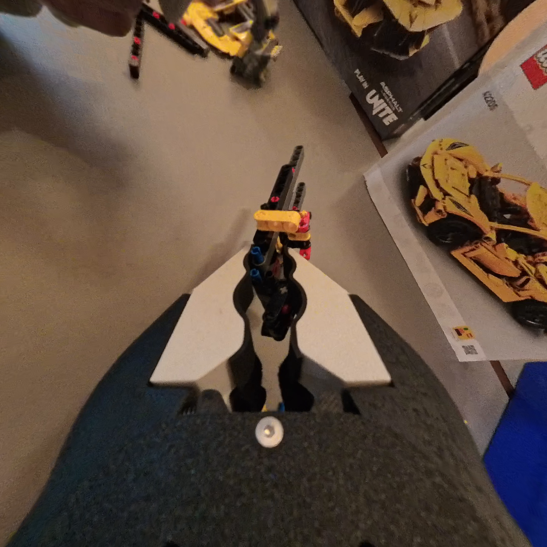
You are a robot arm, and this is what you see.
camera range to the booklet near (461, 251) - 10 in
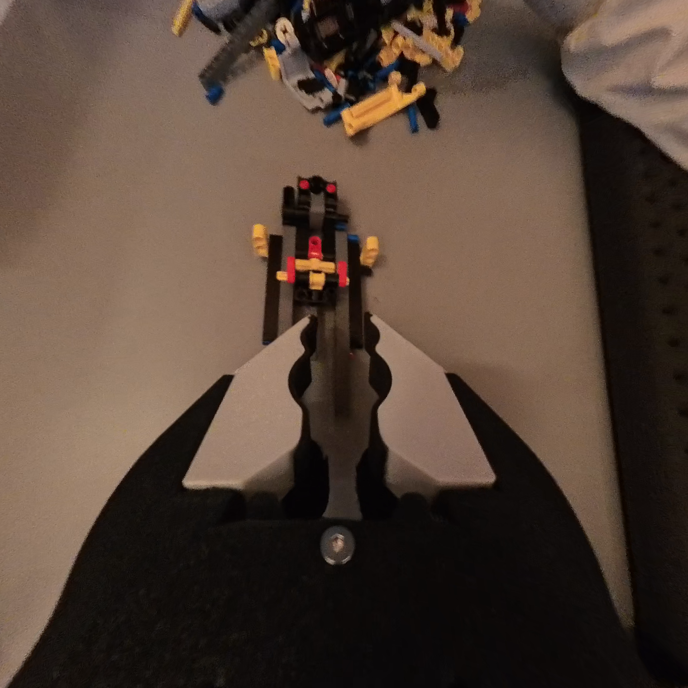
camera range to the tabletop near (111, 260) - 7 in
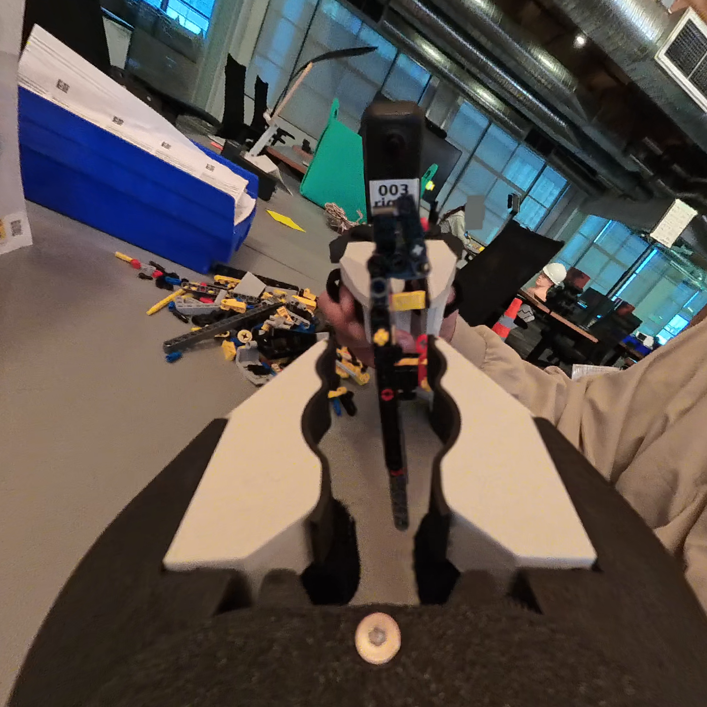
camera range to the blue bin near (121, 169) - 16 in
